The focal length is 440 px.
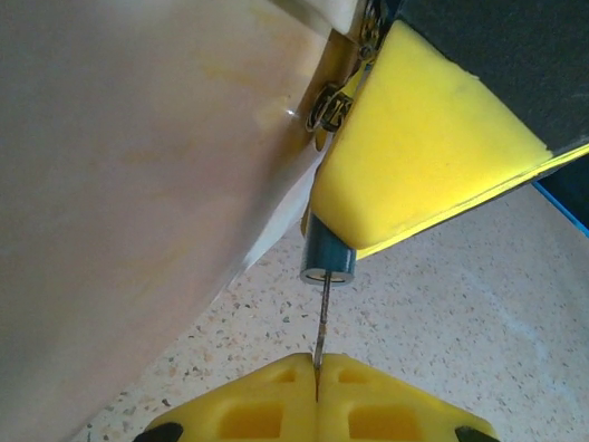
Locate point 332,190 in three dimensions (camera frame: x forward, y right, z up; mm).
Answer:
(80, 7, 6)

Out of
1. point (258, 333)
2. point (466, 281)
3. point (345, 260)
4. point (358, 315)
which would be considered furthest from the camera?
point (466, 281)

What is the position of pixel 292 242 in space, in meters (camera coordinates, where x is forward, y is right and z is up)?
(0.254, -0.001, -0.013)

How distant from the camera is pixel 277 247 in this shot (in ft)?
0.80

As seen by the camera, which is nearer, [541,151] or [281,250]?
[541,151]

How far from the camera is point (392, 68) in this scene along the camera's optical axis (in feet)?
0.25

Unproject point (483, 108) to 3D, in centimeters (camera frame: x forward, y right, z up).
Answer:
(7.3, 3.2, 1.9)

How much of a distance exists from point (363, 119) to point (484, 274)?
314mm

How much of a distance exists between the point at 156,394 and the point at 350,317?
0.11m

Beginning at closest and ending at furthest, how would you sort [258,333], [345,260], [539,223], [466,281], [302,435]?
[302,435] → [345,260] → [258,333] → [466,281] → [539,223]

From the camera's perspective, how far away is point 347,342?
22.7cm

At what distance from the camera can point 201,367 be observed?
179mm

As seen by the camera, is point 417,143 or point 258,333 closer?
point 417,143

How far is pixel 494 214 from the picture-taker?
0.44m

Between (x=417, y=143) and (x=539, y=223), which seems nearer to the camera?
(x=417, y=143)

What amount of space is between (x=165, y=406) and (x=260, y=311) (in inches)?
2.50

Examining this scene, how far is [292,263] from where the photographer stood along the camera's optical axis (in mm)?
244

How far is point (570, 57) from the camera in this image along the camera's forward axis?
0.07 metres

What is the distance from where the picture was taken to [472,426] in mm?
62

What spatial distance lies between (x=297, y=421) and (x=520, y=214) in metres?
0.48

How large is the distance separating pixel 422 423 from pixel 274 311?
0.16 m

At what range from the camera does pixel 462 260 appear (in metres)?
0.34

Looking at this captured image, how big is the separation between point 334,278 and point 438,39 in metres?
0.05
